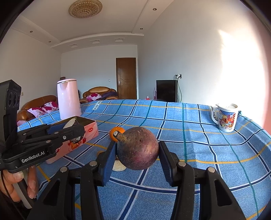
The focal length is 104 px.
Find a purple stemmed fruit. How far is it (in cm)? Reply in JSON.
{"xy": [138, 149], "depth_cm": 9.4}
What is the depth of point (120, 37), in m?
3.115
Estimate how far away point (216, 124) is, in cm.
34.6
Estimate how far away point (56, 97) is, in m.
2.841
